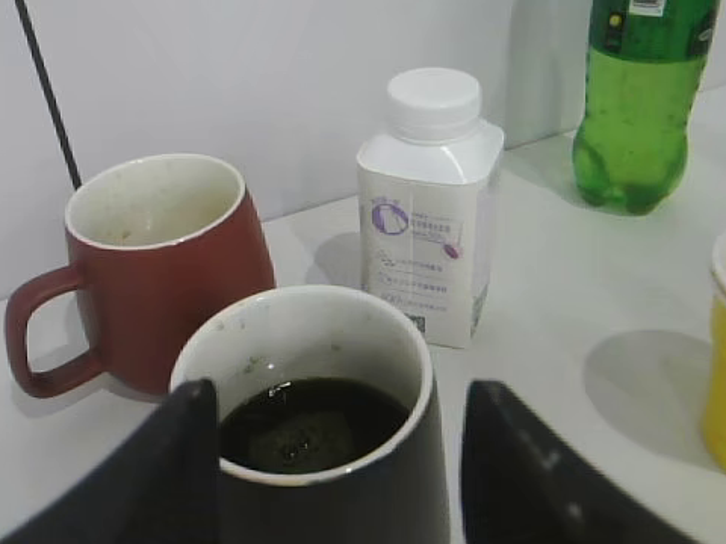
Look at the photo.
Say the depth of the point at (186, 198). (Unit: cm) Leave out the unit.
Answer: 35.2
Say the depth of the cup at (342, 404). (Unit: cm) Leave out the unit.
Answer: 26.6
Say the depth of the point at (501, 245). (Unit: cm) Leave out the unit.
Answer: 41.6
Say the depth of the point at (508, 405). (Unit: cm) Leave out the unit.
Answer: 10.0
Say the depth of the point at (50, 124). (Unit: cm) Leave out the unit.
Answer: 36.1
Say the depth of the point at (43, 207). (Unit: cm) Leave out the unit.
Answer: 38.2
